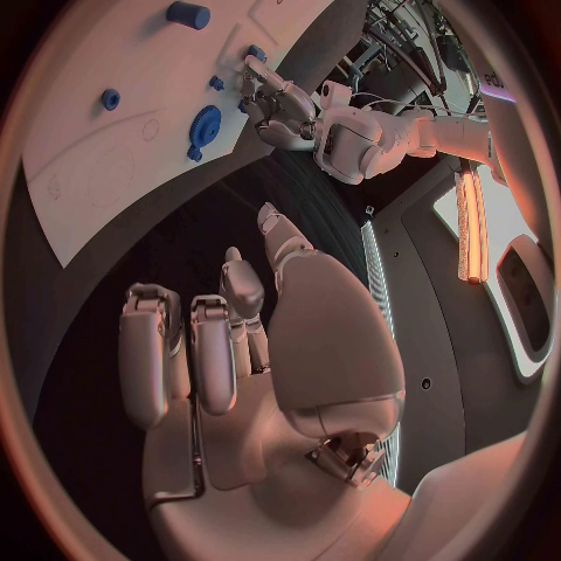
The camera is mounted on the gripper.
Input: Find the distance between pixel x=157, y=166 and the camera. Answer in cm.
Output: approximately 16.3cm
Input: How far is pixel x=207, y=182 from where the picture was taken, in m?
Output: approximately 0.364m
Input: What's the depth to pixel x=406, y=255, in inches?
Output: approximately 64.6in
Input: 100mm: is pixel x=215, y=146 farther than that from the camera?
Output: yes
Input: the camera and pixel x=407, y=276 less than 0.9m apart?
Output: no
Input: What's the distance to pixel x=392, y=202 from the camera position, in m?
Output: approximately 2.238m
